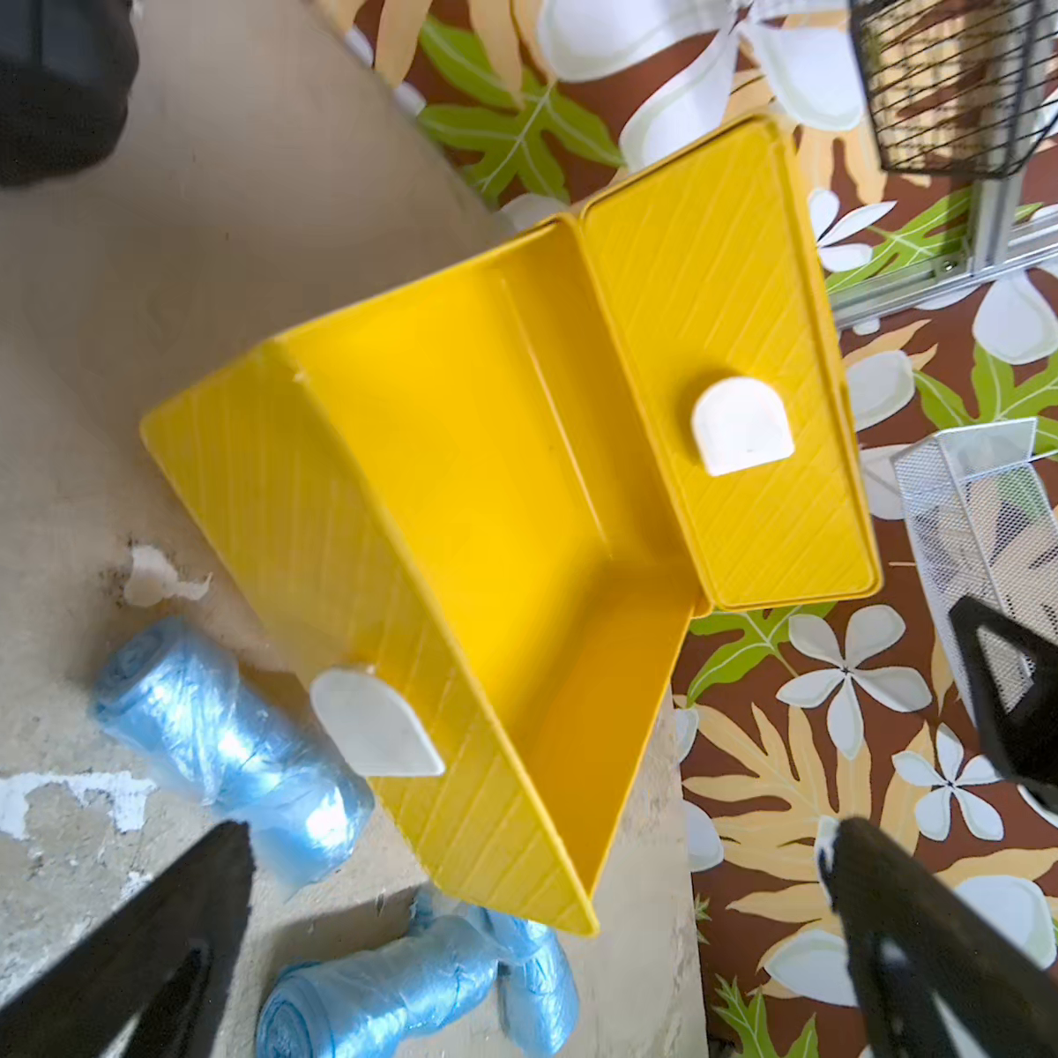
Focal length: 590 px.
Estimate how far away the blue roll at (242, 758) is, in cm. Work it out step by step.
True size ≈ 10.6 cm
Edges: (119, 650), (350, 853)
Size in the image = sqrt((350 - 119)^2 + (853 - 650)^2) = 308 px
Distance from the camera = focal length * true size / size in the image = 590 * 10.6 / 308 = 20.3 cm
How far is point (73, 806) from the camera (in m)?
0.18
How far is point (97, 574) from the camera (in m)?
0.20
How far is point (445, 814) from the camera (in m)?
0.19
